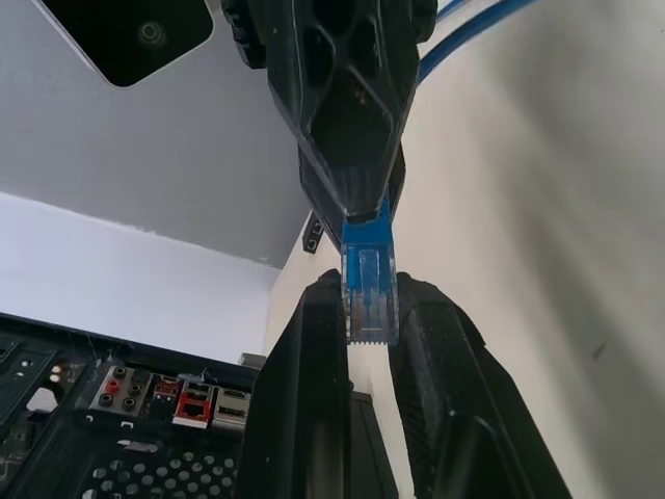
Operator: I'd like the distance from the camera to the spot at pixel 139,202. (in millimeters) Use a full sentence.
Robot: Relative to the camera, the spot at pixel 139,202 sits at a depth of 790 millimetres.
Operator: depth of the spot at pixel 530,69
(in millimeters) Use a full sentence.
Robot: Looking through the camera, the spot at pixel 530,69 is about 223 millimetres away.
Operator: Compute the depth of the spot at pixel 153,349 in camera coordinates. (in millimeters) Use a full sentence.
Robot: The depth of the spot at pixel 153,349 is 263 millimetres.
Operator: how far away is the spot at pixel 140,379 from the camera in this shot
(in millimeters) Use a full sentence.
Robot: Measured from the camera, the spot at pixel 140,379 is 240 millimetres away.
